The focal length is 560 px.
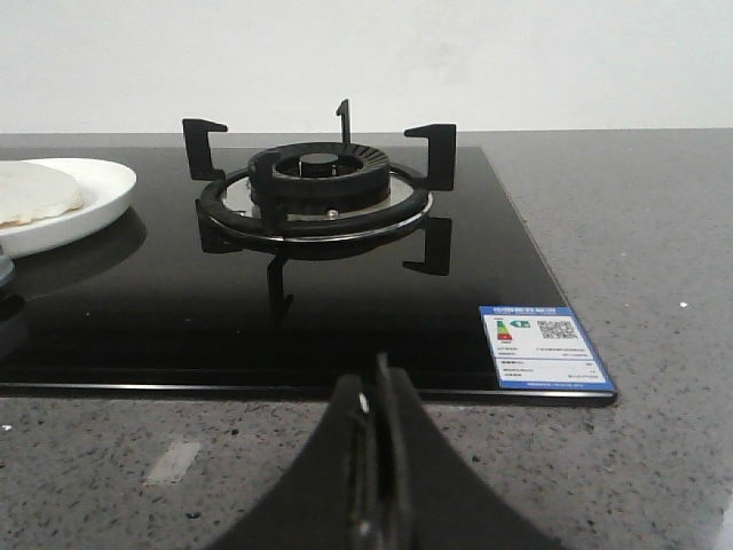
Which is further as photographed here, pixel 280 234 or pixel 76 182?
pixel 76 182

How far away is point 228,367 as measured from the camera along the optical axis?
25.3cm

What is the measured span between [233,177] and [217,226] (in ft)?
0.298

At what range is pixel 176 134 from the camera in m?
0.693

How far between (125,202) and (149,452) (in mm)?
238

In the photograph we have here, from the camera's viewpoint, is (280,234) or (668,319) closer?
(668,319)

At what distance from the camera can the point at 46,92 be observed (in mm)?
694

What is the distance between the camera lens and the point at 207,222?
0.407 m

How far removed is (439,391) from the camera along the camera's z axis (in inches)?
9.24

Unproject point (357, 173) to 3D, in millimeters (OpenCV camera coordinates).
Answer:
(-4, -63, 404)

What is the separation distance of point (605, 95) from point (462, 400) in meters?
0.566

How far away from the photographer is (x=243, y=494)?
7.69 inches

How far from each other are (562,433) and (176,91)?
0.622m

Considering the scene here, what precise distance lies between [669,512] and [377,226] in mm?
240

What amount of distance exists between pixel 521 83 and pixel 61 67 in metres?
0.548

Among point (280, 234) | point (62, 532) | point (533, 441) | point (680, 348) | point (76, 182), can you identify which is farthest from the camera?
point (76, 182)

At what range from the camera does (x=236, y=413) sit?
23.2 centimetres

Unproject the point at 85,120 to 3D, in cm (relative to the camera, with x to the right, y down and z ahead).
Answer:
(-34.6, -17.6, 70.9)

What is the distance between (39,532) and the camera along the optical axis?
0.183 meters

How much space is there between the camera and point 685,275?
0.339m

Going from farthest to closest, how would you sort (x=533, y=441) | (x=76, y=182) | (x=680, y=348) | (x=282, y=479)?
(x=76, y=182), (x=680, y=348), (x=533, y=441), (x=282, y=479)

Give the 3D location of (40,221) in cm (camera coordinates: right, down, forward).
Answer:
(-22.0, -2.7, 38.9)

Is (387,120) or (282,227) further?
(387,120)
